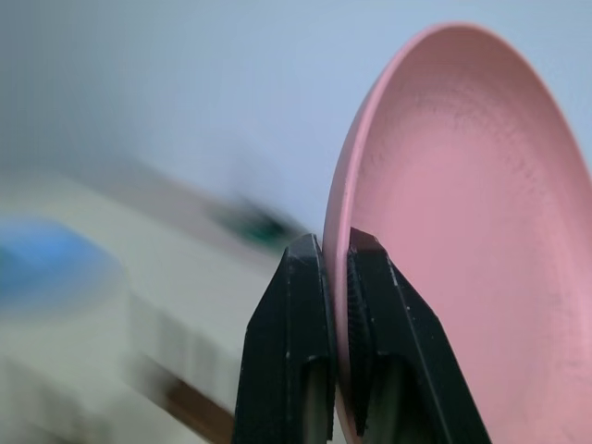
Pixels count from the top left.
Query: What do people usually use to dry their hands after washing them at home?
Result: A towel
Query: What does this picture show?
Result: A black gripper holds a pink plate by its edge, with a blurry pale surface and a light wall behind it.
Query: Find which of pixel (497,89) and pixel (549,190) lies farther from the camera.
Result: pixel (549,190)
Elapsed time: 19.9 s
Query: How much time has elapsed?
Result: The elapsed time is 19.9 seconds.
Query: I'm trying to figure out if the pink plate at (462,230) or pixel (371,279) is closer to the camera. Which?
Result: pixel (371,279)
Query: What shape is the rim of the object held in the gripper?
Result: Round, seen at an angle
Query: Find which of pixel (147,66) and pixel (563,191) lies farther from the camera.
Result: pixel (147,66)
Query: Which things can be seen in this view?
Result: Pink plate, black gripper fingers, blurry blue object, pale surface, wall
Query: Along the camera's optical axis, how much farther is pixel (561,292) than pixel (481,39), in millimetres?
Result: about 49 mm
